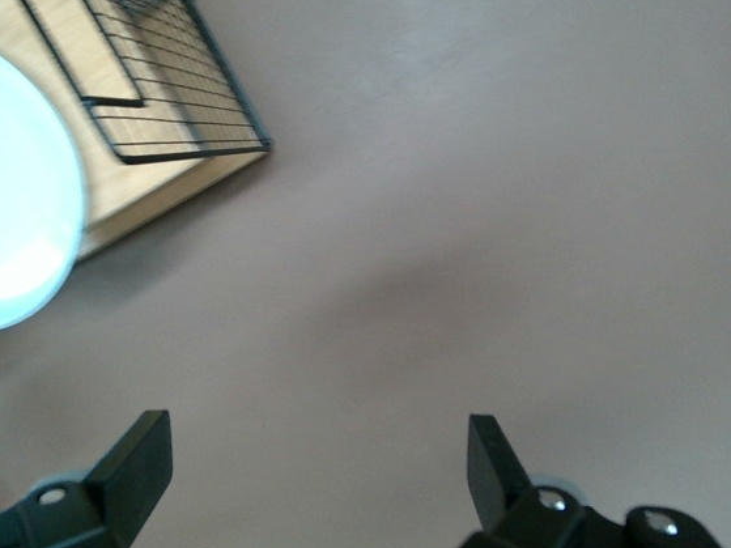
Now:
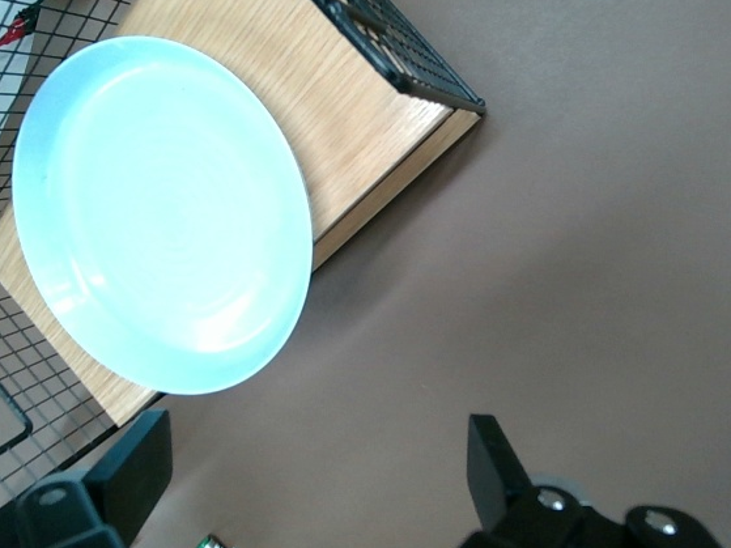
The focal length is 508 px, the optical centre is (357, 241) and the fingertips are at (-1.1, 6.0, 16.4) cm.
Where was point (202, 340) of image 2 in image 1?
out of view
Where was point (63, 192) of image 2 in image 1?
out of view
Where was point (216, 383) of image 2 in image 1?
out of view
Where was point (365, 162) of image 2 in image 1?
[132, 180]
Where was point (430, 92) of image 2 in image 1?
[169, 157]
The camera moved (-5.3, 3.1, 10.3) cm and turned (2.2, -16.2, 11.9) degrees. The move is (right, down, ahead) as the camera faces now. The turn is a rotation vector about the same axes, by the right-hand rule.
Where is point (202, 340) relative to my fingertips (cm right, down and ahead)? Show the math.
Same point in image 1: out of view, so can't triangulate
Depth ≈ 29.0 cm
Right of the camera = (x − centre x) × depth ÷ focal length = (202 − 357) × 29.0 ÷ 508 = -8.8 cm
Down from the camera = (y − centre y) × depth ÷ focal length = (340 − 241) × 29.0 ÷ 508 = 5.7 cm
Offset = (right, down, depth) − fingertips = (-8.8, 5.7, 29.0) − (-1.1, 6.0, 16.4) = (-7.7, -0.3, 12.6) cm
If I closed now, would that point be between the fingertips? no
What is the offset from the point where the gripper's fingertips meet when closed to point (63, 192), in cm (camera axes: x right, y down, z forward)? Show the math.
Same point in image 1: out of view, so can't triangulate
Depth ≈ 29.4 cm
Right of the camera ≈ -17.2 cm
Down from the camera ≈ -2.8 cm
Offset = (right, down, depth) − fingertips = (-17.2, -2.8, 29.4) − (-1.1, 6.0, 16.4) = (-16.1, -8.8, 13.0) cm
If I closed now, would that point be between the fingertips? no
